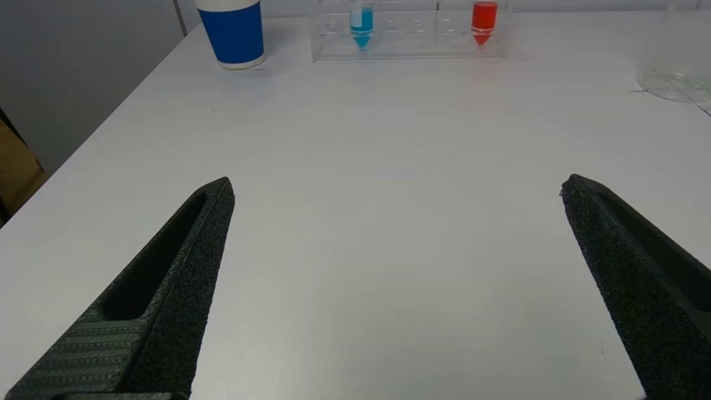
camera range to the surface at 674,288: 8 cm
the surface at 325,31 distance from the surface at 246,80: 13 cm
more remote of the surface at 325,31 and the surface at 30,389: The surface at 325,31
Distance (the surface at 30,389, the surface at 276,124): 38 cm
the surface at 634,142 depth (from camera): 37 cm
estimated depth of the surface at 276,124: 42 cm
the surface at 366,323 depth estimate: 25 cm
